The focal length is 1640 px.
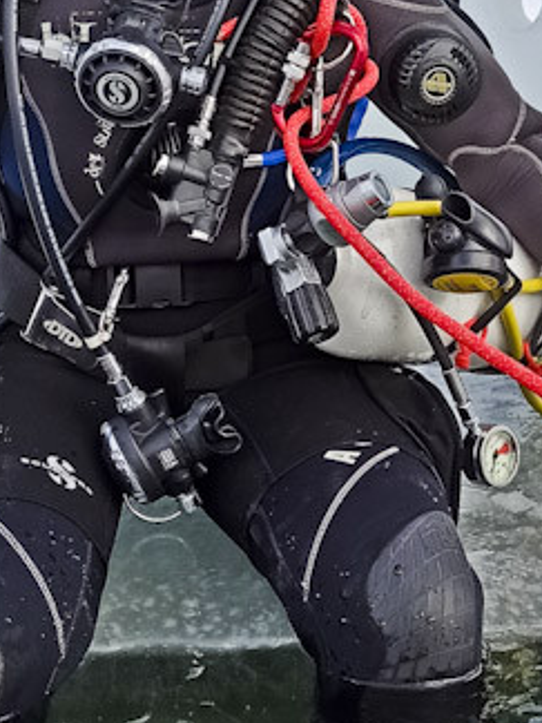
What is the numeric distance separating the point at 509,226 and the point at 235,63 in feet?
1.76

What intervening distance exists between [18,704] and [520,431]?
1279 millimetres

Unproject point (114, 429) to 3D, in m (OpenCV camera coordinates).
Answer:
(-0.19, 0.08, 2.01)

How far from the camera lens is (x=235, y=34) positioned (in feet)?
6.47

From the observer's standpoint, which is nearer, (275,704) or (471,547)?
(275,704)

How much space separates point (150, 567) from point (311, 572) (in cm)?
46

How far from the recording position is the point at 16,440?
2.04 metres

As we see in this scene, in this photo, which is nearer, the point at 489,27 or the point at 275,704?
the point at 275,704

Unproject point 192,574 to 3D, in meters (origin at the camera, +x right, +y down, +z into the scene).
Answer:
(-0.11, 0.30, 2.32)

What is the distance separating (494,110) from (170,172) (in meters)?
0.53

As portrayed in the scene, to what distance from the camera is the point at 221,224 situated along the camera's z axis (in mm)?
2109

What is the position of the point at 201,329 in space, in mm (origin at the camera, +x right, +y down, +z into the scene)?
(-91, -43, 2163)

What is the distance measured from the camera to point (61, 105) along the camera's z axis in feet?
6.76

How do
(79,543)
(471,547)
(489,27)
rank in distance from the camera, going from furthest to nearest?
(489,27) > (471,547) > (79,543)

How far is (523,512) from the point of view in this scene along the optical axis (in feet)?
8.27

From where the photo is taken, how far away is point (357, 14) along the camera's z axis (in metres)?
2.13

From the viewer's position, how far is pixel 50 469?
2.01m

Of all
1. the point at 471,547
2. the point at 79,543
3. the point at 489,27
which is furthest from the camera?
the point at 489,27

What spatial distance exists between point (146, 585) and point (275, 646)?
25 centimetres

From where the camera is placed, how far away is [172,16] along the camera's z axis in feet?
6.72

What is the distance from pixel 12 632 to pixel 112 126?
631mm

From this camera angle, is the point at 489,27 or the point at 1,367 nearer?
the point at 1,367

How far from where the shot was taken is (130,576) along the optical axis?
2314mm
